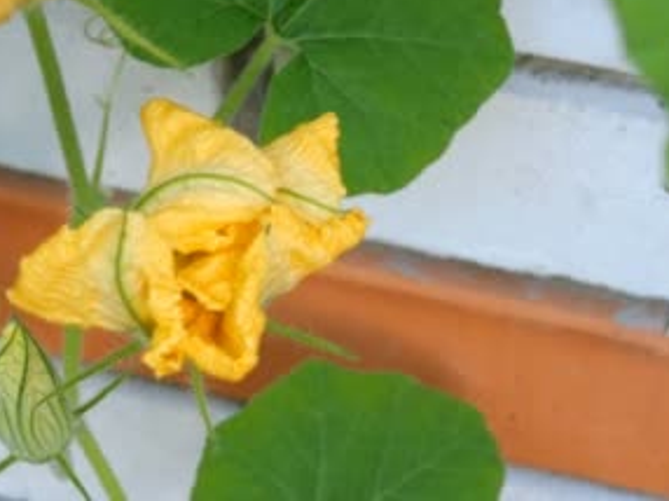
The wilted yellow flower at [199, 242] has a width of 75 mm.
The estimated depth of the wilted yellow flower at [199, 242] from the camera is 631 mm.
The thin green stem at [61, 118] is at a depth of 667 mm.
